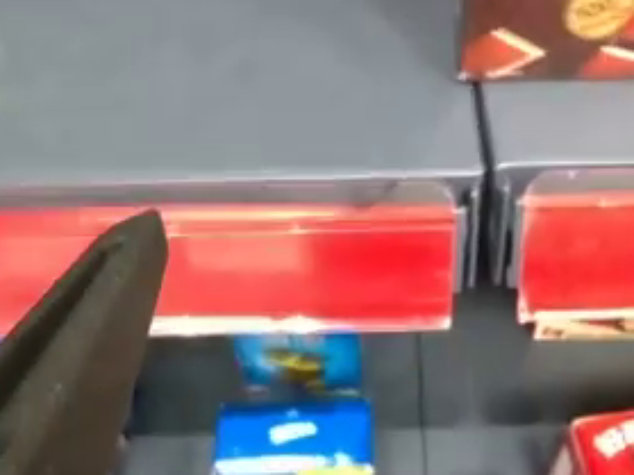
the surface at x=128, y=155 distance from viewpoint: 23 centimetres
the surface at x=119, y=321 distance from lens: 10 centimetres
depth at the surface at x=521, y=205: 20 centimetres
